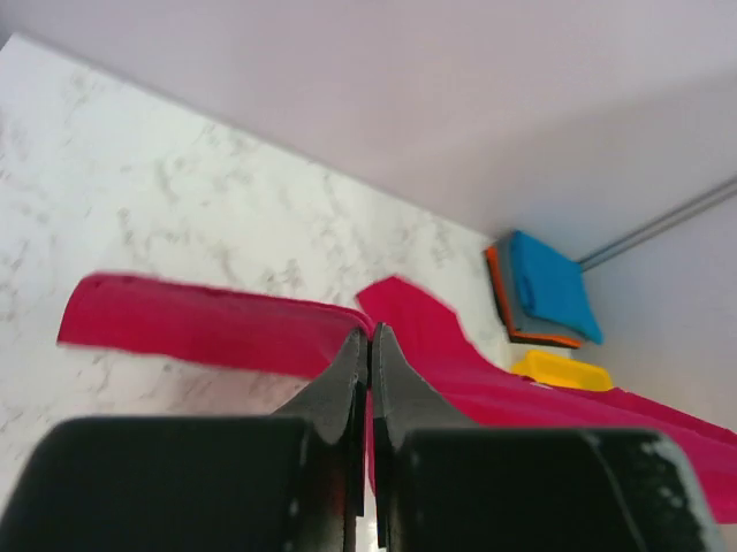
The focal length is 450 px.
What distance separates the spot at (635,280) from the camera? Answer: 99.5 cm
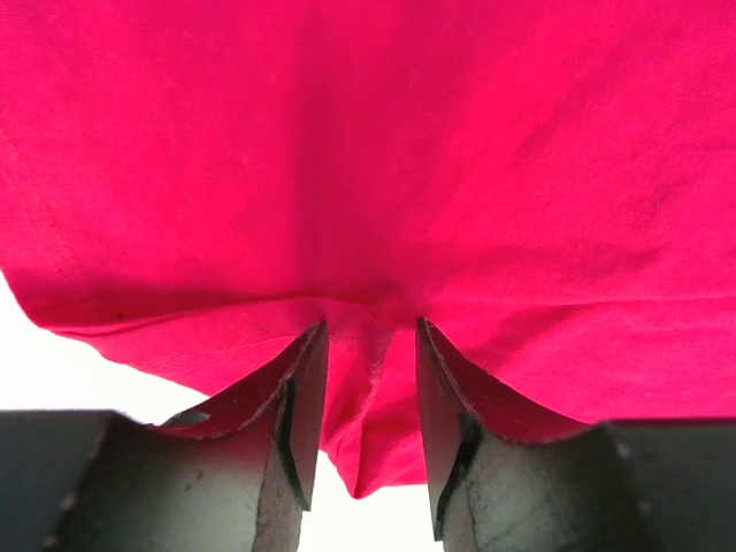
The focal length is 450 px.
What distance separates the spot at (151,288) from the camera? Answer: 14.6 cm
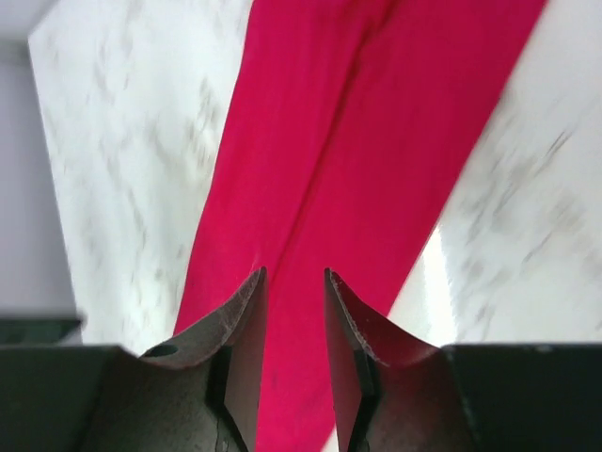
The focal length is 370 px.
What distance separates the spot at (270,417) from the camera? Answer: 37.1 cm
